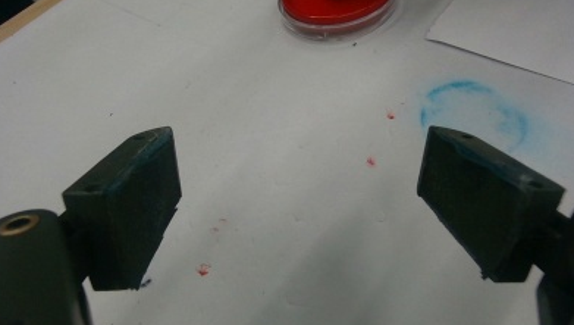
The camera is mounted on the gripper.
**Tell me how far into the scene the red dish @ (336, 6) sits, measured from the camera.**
203 mm

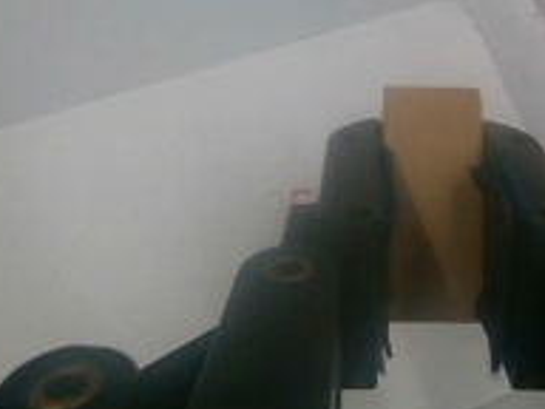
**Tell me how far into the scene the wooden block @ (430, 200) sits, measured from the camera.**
92 mm

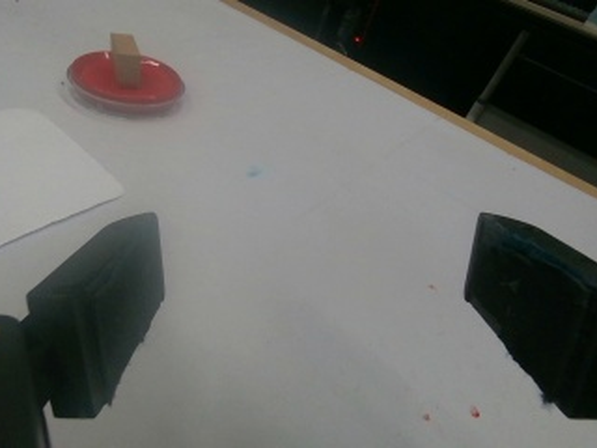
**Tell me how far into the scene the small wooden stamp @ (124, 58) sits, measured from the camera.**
260 mm

